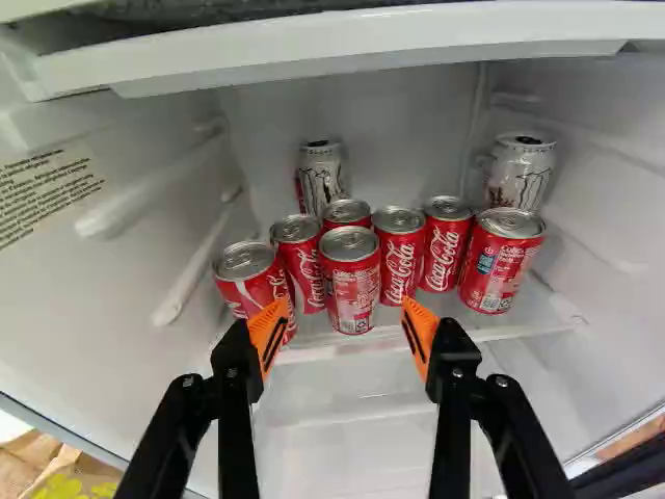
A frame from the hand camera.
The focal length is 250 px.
In image coordinates where x increases rightward, what sign, negative or positive, does the horizontal displacement from the foremost red can at (509, 234) to the wider red can at (250, 276) have? Answer: Negative
After rotating the image 360 degrees, does the adjacent red can at (449, 217) appear to the left of the wider red can at (250, 276)? Answer: No
After a vertical flip of this frame, where would the foremost red can at (509, 234) appear: right or left? Answer: Right
